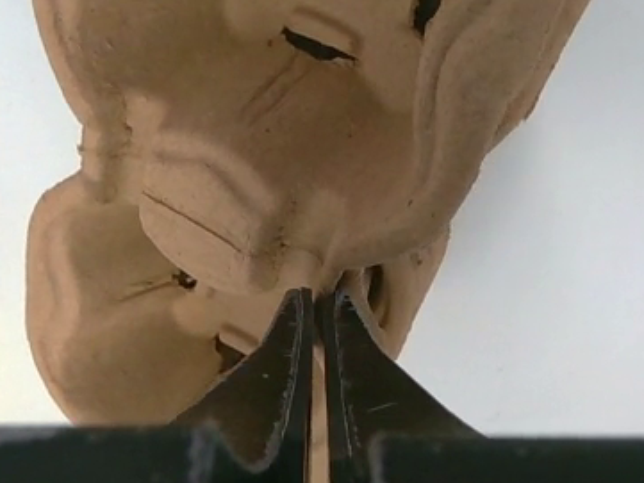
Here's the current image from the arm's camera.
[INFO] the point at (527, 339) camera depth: 31.2 centimetres.
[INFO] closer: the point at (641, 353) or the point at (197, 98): The point at (197, 98).
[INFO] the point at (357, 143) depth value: 16.4 centimetres.
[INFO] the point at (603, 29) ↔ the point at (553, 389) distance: 15.7 centimetres.
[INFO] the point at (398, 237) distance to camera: 14.7 centimetres.
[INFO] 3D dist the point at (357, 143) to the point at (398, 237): 2.9 centimetres.
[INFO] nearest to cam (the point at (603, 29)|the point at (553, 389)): The point at (603, 29).
